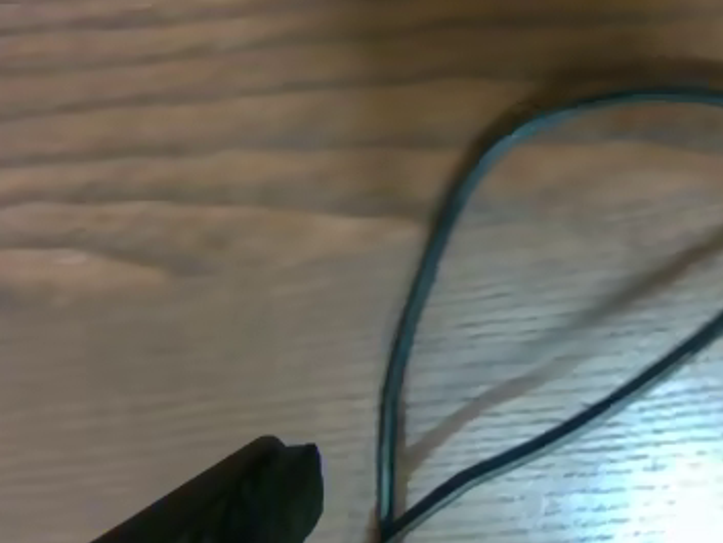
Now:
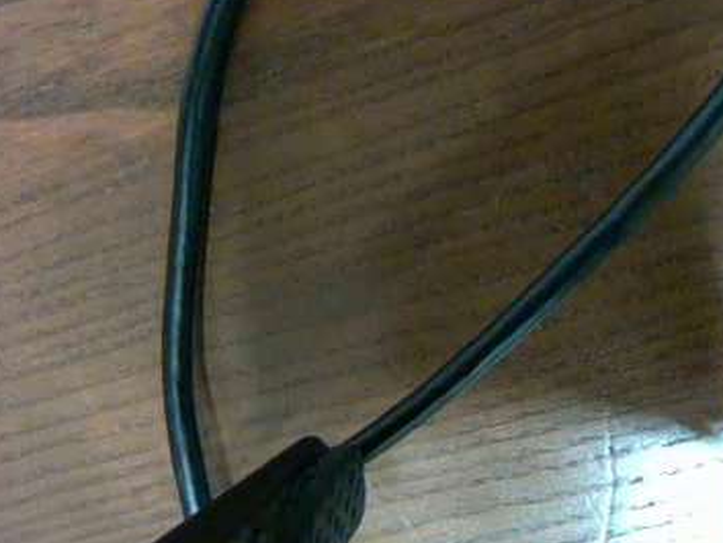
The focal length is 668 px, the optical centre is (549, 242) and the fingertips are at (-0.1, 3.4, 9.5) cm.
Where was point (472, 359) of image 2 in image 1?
[586, 412]
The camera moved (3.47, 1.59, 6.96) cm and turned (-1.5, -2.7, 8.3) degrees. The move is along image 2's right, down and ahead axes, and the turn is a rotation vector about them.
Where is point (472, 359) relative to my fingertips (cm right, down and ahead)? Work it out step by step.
Match in image 1: (586, 412)
Lens distortion: small
Without the rotation = (586, 412) rotated by (1.5, 2.7, -8.3) degrees = (640, 385)
Parallax in x = 640 - 472 = 168 px
Pixels from centre = 640 - 549 = 91 px
Depth = (focal length * move right - pixels from centre * move ahead) / parallax = (668 * 3.47 - 91 * 6.96) / 168 = (2317.96 - 633.36) / 168 = 1684.6 / 168 = 10.0 cm
Right of the camera = (x - centre x) * depth / focal length = (472 - 549) * 10.0 / 668 = -1.2 cm
Down from the camera = (y - centre y) * depth / focal length = (359 - 242) * 10.0 / 668 = 1.8 cm
Offset = (right, down, depth) - fingertips = (-1.2, 1.8, 10.0) - (-0.1, 3.4, 9.5) = (-1.1, -1.6, 0.5) cm
Between the fingers? maybe
